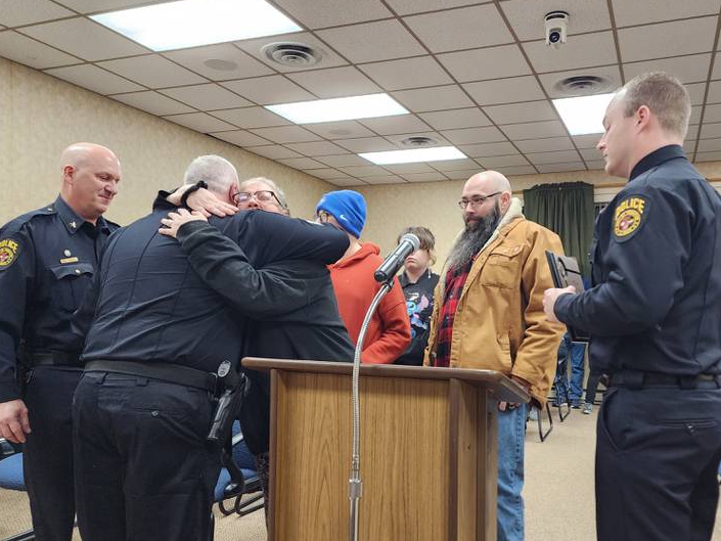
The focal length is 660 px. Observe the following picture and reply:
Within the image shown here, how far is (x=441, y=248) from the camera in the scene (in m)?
9.06

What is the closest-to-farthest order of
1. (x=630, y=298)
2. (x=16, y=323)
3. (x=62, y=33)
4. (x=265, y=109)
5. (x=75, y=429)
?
(x=630, y=298) → (x=75, y=429) → (x=16, y=323) → (x=62, y=33) → (x=265, y=109)

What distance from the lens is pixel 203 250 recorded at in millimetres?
1540

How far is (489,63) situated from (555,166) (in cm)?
368

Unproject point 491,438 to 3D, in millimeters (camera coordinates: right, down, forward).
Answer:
(310, 398, 1564)

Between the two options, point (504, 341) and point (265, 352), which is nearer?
point (265, 352)

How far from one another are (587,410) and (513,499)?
5.29 metres

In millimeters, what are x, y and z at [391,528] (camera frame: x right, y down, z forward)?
(61, 515, 1317)

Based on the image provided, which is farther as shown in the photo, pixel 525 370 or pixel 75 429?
pixel 525 370

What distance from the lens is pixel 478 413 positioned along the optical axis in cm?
143

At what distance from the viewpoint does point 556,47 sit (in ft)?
12.9

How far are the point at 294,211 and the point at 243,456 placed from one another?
226 inches

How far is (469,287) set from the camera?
2224 millimetres

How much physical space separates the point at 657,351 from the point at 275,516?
2.89 ft

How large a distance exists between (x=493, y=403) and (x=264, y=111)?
4648mm

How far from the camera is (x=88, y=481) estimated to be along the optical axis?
1.59 m

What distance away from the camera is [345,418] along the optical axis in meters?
1.36

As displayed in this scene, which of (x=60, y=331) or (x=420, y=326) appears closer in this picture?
(x=60, y=331)

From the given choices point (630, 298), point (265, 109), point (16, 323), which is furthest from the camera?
point (265, 109)

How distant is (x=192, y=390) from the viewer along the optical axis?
5.12 ft

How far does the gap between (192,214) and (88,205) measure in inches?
31.7

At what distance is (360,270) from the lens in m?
2.49

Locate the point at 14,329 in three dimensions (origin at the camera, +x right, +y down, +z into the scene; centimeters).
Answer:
(-106, 18, 202)
